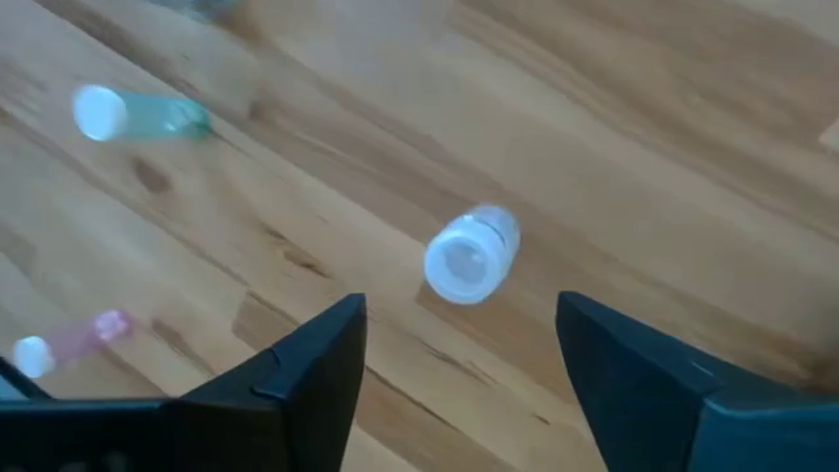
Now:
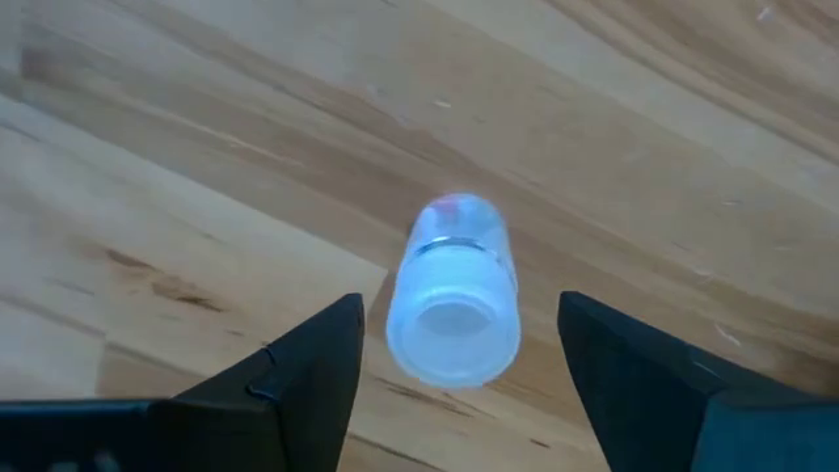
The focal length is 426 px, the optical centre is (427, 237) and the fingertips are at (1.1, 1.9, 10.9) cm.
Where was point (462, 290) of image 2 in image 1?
[469, 236]
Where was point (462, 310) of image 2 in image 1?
[466, 246]
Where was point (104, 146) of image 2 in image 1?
[281, 160]
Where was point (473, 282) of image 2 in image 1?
[478, 233]
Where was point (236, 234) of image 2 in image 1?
[343, 221]
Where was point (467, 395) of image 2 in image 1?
[483, 363]
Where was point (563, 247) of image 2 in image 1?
[560, 250]
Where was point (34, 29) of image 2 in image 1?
[262, 91]
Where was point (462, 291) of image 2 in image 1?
[469, 237]
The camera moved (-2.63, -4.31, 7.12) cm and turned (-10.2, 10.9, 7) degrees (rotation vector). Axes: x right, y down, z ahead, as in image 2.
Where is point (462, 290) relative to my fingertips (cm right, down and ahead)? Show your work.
Same point in image 1: (469, 236)
Lens distortion: small
With the camera's turn undone = (469, 236) rotated by (10.2, -10.9, -7) degrees = (383, 159)
Parallax in y = 159 - 290 = -131 px
Pixels from centre = 159 - 237 = -78 px
Depth = (focal length * move down - pixels from centre * move ahead) / parallax = (426 * (-4.31) - (-78) * 7.12) / (-131) = (-1836.06 - (-555.36)) / (-131) = -1280.7 / (-131) = 9.8 cm
Right of the camera = (x - centre x) * depth / focal length = (462 - 427) * 9.8 / 426 = 0.8 cm
Down from the camera = (y - centre y) * depth / focal length = (290 - 237) * 9.8 / 426 = 1.2 cm
Offset = (right, down, depth) - fingertips = (0.8, 1.2, 9.8) - (1.1, 1.9, 10.9) = (-0.3, -0.7, -1.1) cm
If I closed now, would that point be between the fingertips? maybe
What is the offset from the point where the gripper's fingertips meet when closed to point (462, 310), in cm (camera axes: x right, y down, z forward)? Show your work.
Same point in image 1: (466, 246)
Lens distortion: small
With the camera's turn undone = (466, 246) rotated by (10.2, -10.9, -7) degrees = (381, 170)
Parallax in y = 170 - 310 = -140 px
Pixels from centre = 170 - 237 = -67 px
Depth = (focal length * move down - pixels from centre * move ahead) / parallax = (426 * (-4.31) - (-67) * 7.12) / (-140) = (-1836.06 - (-477.04)) / (-140) = -1359.02 / (-140) = 9.7 cm
Right of the camera = (x - centre x) * depth / focal length = (462 - 427) * 9.7 / 426 = 0.8 cm
Down from the camera = (y - centre y) * depth / focal length = (310 - 237) * 9.7 / 426 = 1.7 cm
Offset = (right, down, depth) - fingertips = (0.8, 1.7, 9.7) - (1.1, 1.9, 10.9) = (-0.3, -0.2, -1.2) cm
If I closed now, would that point be between the fingertips? yes
